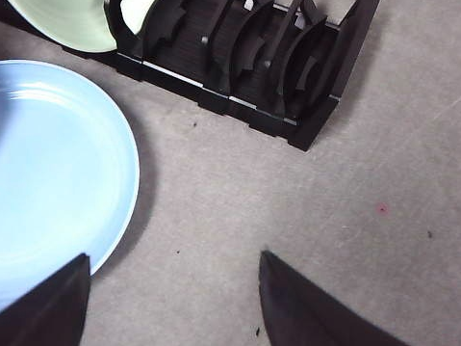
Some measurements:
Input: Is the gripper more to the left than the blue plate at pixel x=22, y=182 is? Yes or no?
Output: No.
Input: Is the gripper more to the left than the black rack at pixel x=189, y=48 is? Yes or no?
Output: Yes.
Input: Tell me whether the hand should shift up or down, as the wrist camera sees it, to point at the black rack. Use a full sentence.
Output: In the wrist camera frame, the gripper points at the black rack by going up.
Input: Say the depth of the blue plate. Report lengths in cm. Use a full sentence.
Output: The z-distance from the camera to the blue plate is 33.7 cm.
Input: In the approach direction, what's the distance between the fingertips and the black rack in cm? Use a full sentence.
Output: Projected onto the approach axis, the distance from the fingertips to the black rack comes to 28.7 cm.
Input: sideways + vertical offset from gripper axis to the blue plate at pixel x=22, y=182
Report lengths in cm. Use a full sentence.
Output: The sideways and vertical offset from the gripper's axis to the blue plate at pixel x=22, y=182 is 11.6 cm left and 6.4 cm down.
